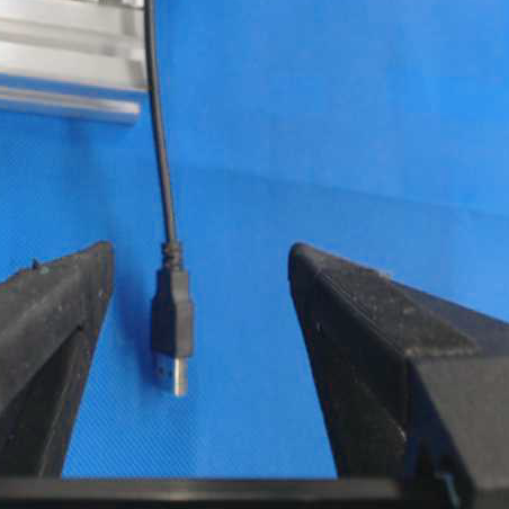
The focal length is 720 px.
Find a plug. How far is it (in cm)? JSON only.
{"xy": [172, 305], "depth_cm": 21.8}
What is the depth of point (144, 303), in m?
0.240
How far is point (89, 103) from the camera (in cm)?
24.0
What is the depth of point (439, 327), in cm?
9.3
